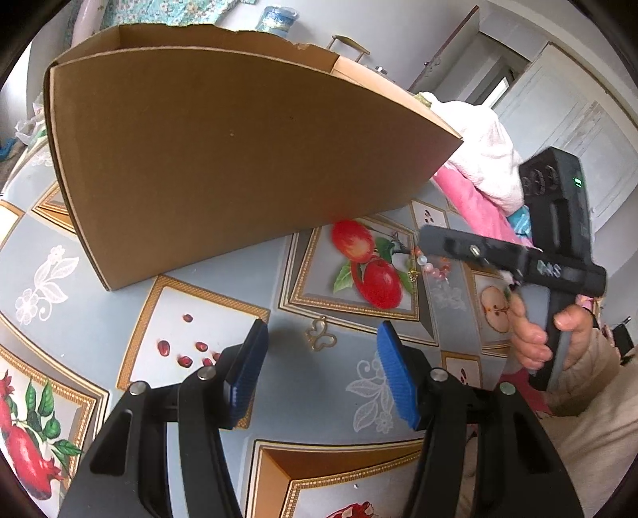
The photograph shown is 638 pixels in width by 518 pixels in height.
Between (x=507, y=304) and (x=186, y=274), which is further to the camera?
(x=507, y=304)

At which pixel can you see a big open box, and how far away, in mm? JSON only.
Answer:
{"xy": [223, 159], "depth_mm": 76}

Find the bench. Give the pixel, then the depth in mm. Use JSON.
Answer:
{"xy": [247, 287], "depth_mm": 131}

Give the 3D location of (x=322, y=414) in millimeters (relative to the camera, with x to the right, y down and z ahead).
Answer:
(2, 75, 109)

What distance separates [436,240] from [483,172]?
1.611ft

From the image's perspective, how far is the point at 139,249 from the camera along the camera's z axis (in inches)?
3.34

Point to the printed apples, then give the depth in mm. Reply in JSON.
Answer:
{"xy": [369, 263], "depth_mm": 186}

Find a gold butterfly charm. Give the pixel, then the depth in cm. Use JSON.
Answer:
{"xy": [320, 339], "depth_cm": 13.3}

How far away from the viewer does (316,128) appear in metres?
0.09

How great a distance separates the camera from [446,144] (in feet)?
0.55

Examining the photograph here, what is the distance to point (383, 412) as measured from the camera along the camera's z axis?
12.2cm

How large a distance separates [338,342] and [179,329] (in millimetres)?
87

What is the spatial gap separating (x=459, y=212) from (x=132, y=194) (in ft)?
1.24

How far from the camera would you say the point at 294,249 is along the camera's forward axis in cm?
16.1

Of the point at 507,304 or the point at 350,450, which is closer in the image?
the point at 350,450

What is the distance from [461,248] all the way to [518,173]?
618 millimetres

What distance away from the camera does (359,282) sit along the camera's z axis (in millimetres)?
171

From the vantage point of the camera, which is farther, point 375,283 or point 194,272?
point 375,283

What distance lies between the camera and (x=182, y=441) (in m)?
0.04

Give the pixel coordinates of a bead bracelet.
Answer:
(433, 269)

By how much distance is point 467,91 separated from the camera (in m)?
2.06

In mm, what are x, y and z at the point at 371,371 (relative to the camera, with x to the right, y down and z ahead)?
(31, 62, 135)
